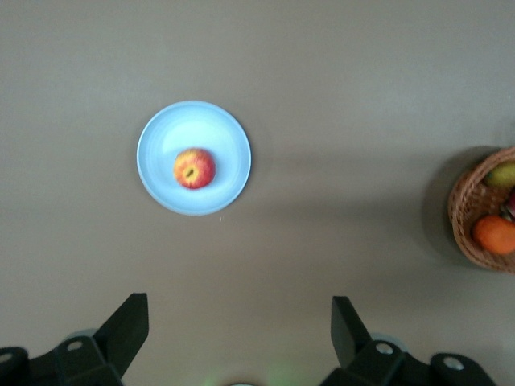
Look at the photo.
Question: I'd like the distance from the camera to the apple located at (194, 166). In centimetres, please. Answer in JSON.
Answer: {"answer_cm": 51.6}

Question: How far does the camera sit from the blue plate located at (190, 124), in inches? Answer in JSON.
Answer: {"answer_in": 21.7}

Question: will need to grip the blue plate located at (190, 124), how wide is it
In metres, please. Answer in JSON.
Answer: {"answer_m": 0.199}

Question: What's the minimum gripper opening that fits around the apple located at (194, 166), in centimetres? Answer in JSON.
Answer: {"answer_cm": 6.9}

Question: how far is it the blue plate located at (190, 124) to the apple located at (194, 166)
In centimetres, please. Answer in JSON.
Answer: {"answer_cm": 8.8}

